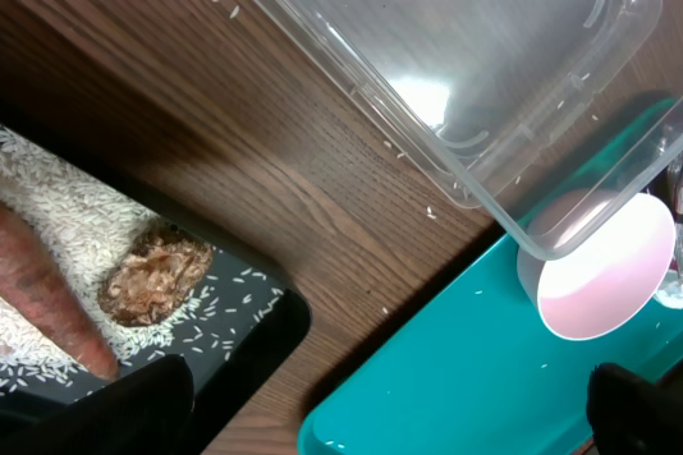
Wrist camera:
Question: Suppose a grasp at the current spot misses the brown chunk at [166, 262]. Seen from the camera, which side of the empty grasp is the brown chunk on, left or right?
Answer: Left

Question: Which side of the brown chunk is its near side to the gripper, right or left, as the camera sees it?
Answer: Right

